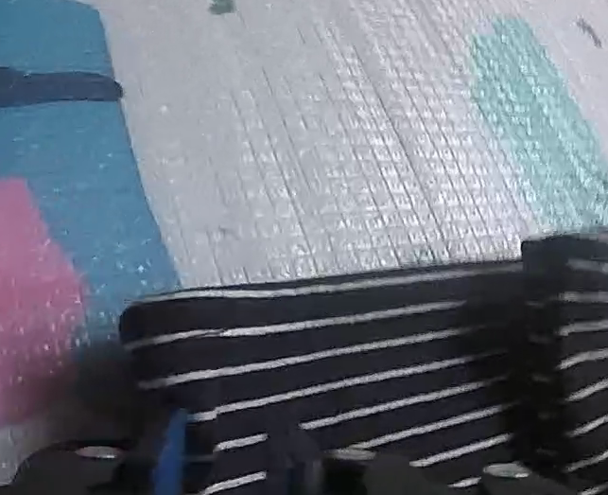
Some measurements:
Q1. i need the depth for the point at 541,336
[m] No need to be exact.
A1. 0.23 meters

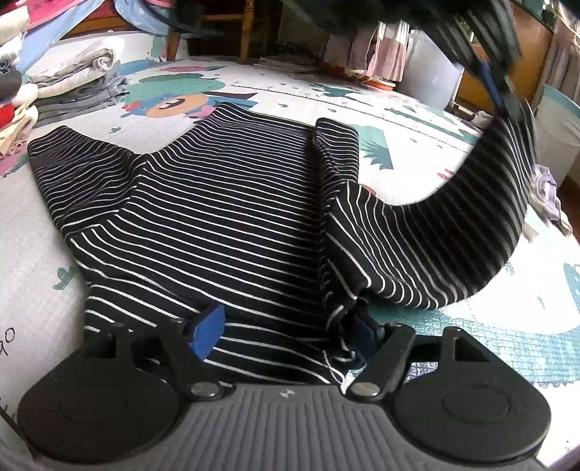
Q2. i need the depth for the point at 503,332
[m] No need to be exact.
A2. 0.19 meters

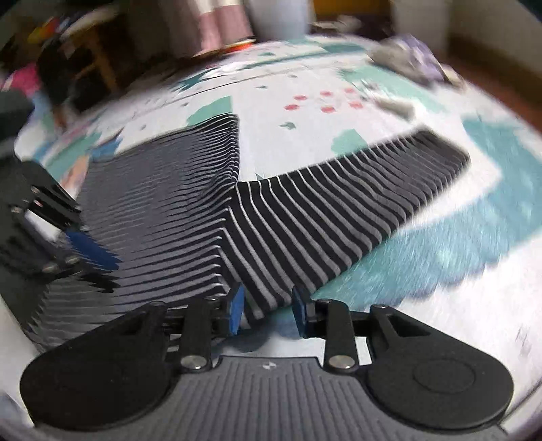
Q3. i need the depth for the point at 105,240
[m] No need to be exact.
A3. 0.26 meters

